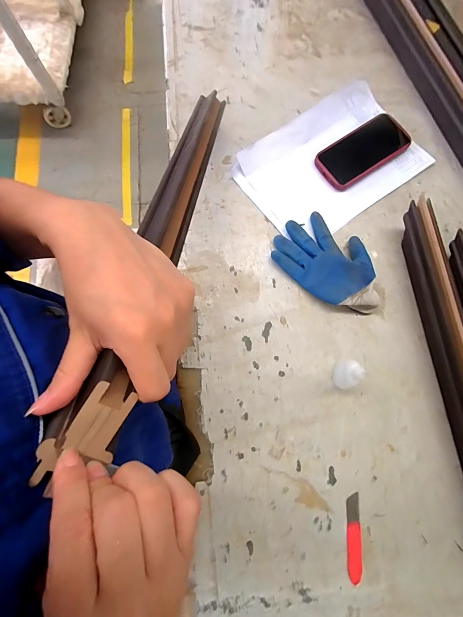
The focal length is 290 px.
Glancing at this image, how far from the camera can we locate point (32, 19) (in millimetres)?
1769

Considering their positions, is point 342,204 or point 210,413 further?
point 342,204

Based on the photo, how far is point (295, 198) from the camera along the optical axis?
510 millimetres

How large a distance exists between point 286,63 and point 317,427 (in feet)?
2.237

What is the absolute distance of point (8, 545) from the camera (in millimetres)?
146

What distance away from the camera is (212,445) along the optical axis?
41.6 centimetres

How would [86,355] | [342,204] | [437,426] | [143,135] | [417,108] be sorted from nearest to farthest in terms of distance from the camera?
[86,355] → [437,426] → [342,204] → [417,108] → [143,135]

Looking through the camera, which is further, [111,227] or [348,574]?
[348,574]

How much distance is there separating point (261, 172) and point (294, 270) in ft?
0.637

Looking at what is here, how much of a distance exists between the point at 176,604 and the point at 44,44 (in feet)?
8.434

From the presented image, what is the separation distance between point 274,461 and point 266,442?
0.028 meters

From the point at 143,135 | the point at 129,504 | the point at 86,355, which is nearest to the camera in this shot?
the point at 129,504

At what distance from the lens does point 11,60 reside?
1.690 metres

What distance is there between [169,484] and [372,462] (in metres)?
0.374

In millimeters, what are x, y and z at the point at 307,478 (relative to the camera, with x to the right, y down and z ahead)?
(109, 245, 419)

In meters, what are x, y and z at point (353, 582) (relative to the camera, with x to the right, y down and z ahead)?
(0.162, 0.366, 0.388)

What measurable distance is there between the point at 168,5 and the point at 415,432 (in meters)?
0.921

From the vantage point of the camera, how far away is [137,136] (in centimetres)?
191.9

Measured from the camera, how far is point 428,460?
422 millimetres

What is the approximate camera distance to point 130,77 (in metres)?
1.967

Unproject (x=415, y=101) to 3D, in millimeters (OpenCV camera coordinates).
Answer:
(359, -404, 569)

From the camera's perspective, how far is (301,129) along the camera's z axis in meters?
0.524

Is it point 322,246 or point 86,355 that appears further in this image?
point 322,246
